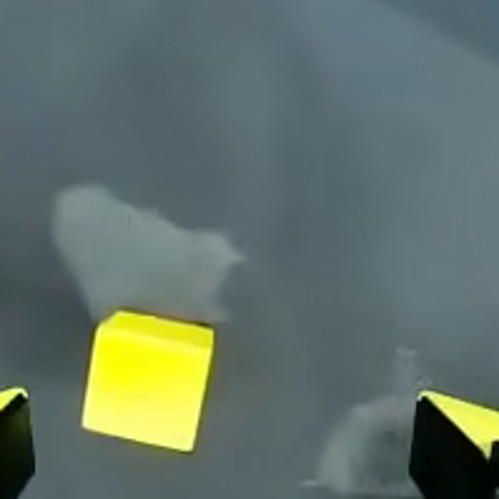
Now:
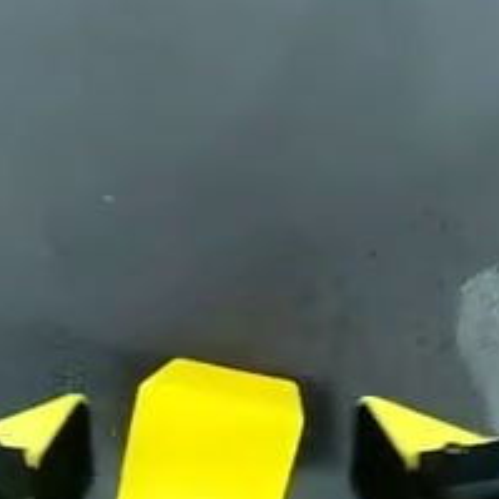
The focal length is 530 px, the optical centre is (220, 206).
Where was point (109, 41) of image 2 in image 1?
out of view
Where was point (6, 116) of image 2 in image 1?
out of view
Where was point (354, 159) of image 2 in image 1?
out of view
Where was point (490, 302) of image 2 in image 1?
[83, 210]
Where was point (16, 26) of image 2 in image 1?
out of view
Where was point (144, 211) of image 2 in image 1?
out of view
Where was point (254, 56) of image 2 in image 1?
out of view
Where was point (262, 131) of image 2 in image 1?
out of view
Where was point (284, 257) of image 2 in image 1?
out of view
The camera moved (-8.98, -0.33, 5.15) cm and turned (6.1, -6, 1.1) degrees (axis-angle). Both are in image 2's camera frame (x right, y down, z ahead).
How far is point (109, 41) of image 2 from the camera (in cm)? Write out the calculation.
Same point in image 1: out of view, so can't triangulate
Depth by eye ≈ 13.3 cm
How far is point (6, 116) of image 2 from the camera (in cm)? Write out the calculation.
Same point in image 1: out of view, so can't triangulate
Depth by eye ≈ 13.4 cm
